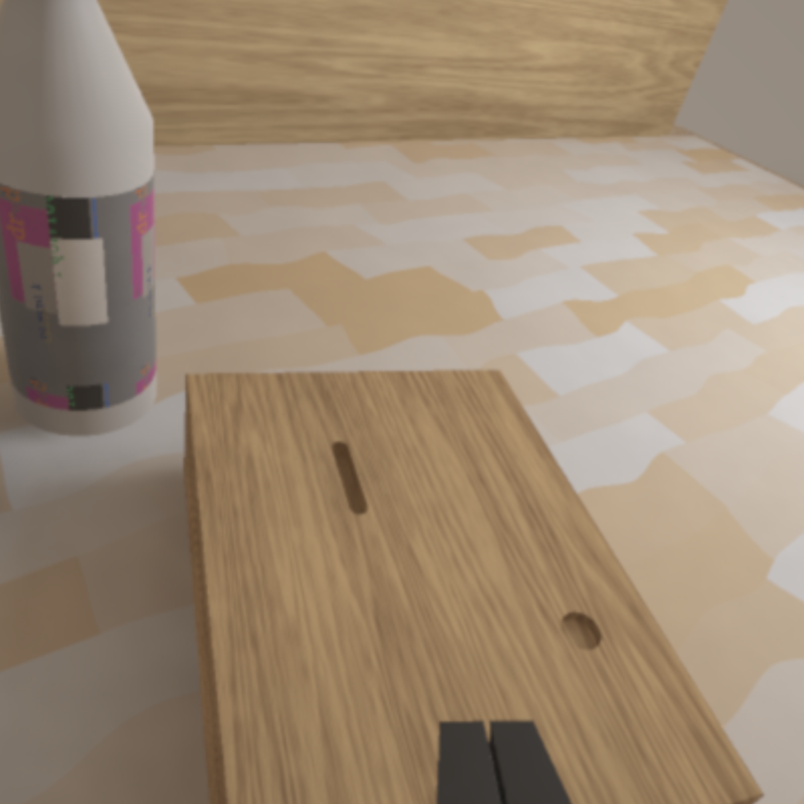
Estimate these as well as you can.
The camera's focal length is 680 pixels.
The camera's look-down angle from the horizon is 38°.
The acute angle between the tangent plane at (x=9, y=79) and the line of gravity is 25°.
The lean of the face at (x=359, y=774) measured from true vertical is 90°.
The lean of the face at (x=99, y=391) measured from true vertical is 0°.
